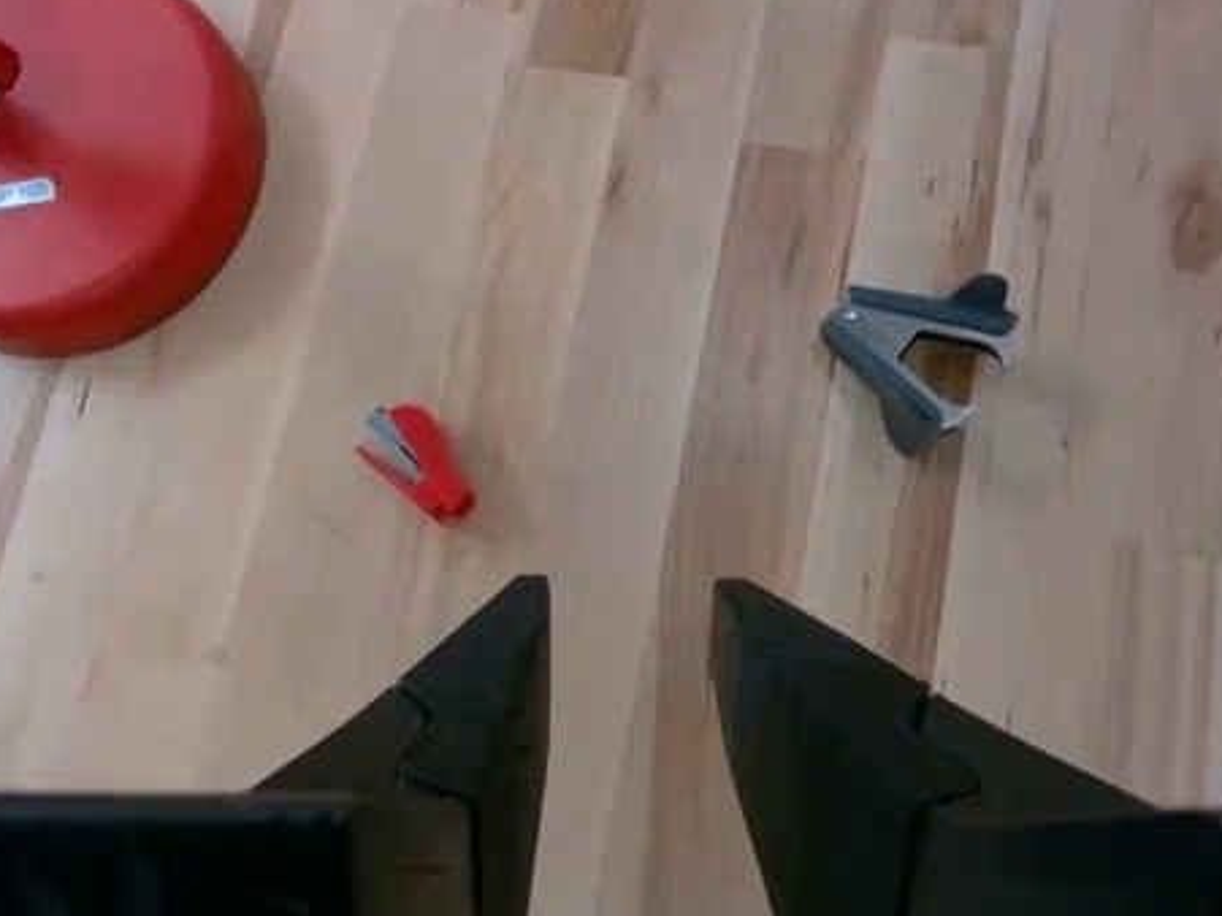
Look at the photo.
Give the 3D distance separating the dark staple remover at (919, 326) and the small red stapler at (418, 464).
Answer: ~164 mm.
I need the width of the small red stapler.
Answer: ~22 mm.
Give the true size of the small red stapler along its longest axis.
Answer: ~45 mm.
